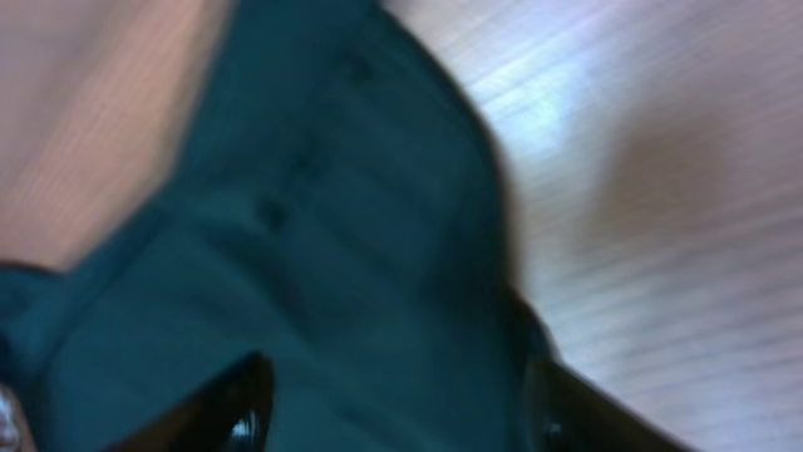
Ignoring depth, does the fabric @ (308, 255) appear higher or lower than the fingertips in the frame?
higher
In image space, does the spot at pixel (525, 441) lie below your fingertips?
yes
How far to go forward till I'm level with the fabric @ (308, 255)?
14.1 centimeters
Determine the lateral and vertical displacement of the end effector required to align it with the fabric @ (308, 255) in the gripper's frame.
5.4 centimeters to the left, 4.6 centimeters down
